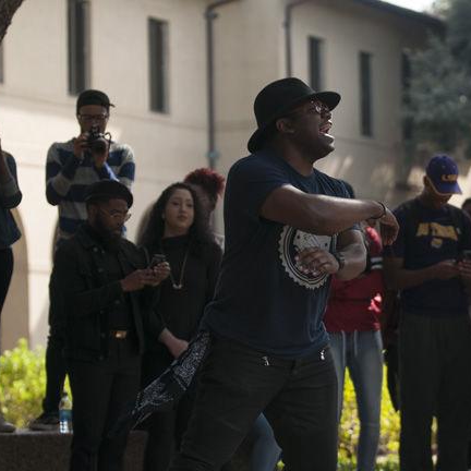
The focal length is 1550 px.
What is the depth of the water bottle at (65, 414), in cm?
1003.9
